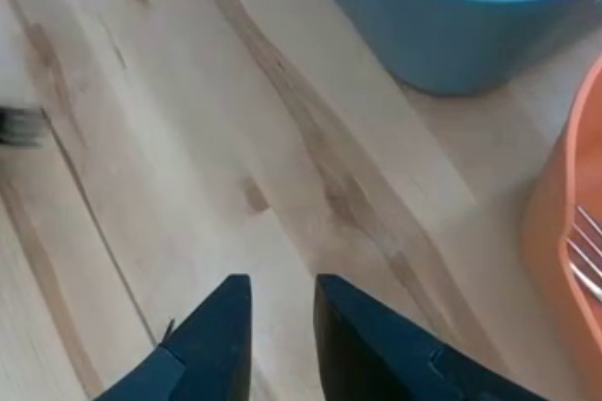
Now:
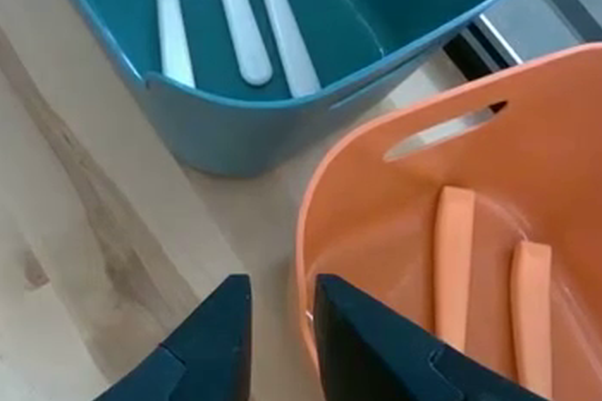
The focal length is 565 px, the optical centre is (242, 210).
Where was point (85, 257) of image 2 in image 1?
[303, 182]
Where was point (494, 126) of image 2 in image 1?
out of view
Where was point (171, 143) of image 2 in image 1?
[390, 62]
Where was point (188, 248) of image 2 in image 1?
[408, 173]
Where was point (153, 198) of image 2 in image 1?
[371, 122]
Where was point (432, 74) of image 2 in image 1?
out of view
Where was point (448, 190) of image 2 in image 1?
out of view
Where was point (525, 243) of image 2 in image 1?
out of view
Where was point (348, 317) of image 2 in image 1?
on the gripper
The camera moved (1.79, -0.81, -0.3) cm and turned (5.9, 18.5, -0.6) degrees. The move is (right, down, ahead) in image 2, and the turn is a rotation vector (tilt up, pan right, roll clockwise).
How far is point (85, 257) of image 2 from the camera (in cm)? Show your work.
Match in image 1: (303, 182)
Lens distortion: small
Corrected for the turn = (303, 182) rotated by (-5.9, -18.5, 0.6) degrees = (118, 240)
Parallax in x = 118 - 85 = 33 px
Pixels from centre = 118 - 242 = -124 px
Depth = (focal length × move right - pixels from centre × move ahead) / parallax = (565 × 1.79 - (-124) × (-0.3)) / 33 = (1011.35 - 37.2) / 33 = 974.15 / 33 = 29.5 cm
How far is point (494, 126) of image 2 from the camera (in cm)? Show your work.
Match in image 1: out of view, so can't triangulate
Estimated depth ≈ 24.6 cm
